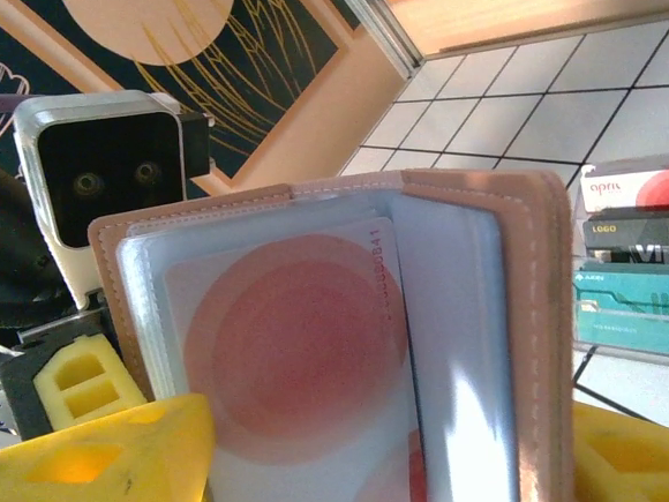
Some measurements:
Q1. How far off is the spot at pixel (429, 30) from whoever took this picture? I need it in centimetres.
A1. 78.7

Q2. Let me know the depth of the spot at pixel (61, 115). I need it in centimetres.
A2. 13.2

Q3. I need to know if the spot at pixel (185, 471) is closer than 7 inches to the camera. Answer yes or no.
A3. Yes

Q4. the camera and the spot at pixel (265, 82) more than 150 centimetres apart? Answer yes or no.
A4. No

